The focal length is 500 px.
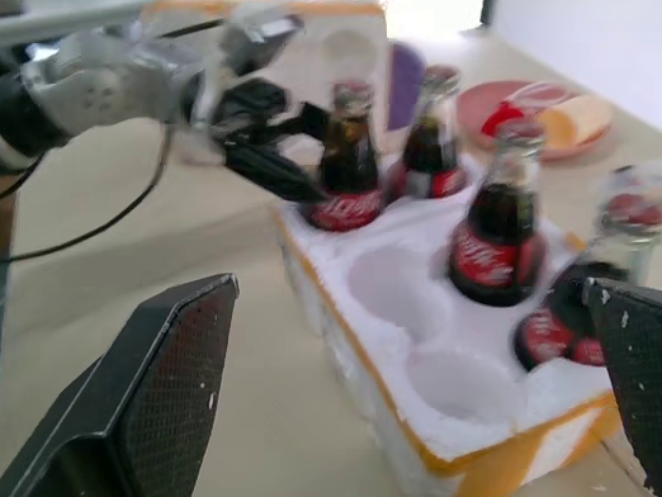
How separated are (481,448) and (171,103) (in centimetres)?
31.5

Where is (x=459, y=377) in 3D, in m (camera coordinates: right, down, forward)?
(0.074, 0.074, 0.284)

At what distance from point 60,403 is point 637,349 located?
88 mm

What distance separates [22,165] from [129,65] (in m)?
0.124

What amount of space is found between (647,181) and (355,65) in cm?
36.0

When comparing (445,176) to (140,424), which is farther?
(445,176)

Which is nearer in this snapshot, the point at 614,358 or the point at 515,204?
the point at 614,358

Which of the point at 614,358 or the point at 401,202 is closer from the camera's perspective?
the point at 614,358

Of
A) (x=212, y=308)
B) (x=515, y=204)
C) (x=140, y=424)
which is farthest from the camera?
(x=515, y=204)

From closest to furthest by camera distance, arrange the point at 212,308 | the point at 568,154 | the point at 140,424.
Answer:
the point at 140,424, the point at 212,308, the point at 568,154

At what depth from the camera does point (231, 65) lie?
369 millimetres

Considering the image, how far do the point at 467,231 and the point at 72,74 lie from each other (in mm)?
302

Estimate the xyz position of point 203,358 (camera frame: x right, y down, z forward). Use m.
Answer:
(-0.021, 0.018, 0.082)

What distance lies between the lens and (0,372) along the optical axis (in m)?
0.400

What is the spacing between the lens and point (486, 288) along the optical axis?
32.2 centimetres

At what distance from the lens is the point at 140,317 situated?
0.244 ft

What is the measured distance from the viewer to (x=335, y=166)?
345 millimetres

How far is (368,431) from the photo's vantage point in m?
0.347

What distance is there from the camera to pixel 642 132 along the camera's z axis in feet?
2.150

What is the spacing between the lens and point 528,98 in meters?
0.675

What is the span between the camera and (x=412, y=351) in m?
0.302

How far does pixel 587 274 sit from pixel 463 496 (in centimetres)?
13.9

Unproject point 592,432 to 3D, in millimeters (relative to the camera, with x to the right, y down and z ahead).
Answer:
(158, 111, 293)
